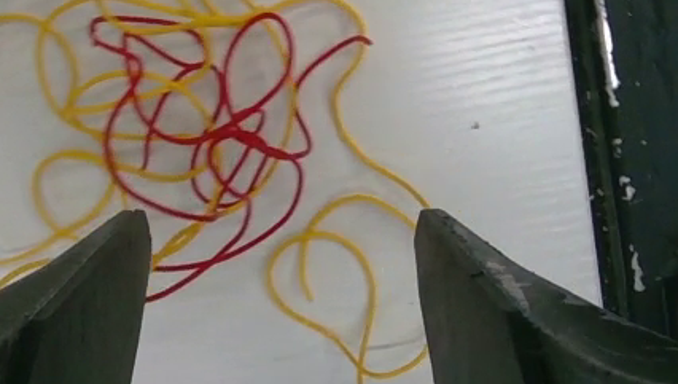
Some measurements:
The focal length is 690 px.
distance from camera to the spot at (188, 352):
26.8 centimetres.
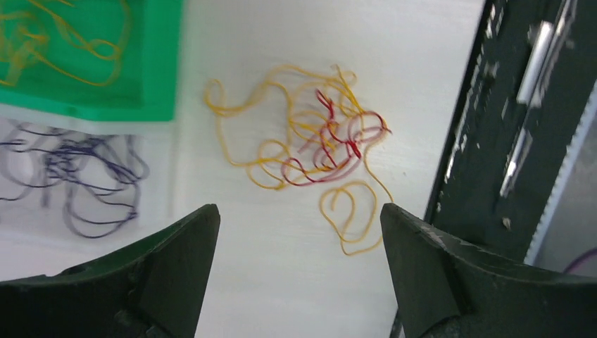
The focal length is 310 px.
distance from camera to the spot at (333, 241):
34.6 centimetres.
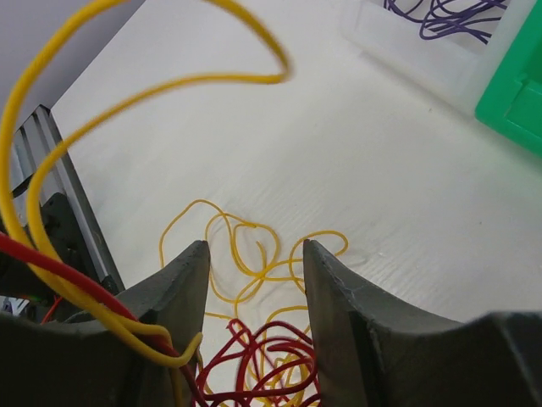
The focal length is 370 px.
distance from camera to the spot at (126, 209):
35.6 centimetres.
